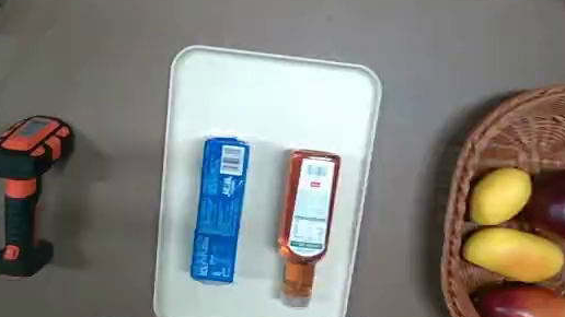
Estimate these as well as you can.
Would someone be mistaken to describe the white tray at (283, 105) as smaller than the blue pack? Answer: Yes.
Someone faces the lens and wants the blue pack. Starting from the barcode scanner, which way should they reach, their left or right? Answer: Left.
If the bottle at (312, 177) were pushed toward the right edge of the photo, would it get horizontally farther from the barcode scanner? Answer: Yes.
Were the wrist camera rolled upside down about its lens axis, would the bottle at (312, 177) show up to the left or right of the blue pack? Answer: Left.
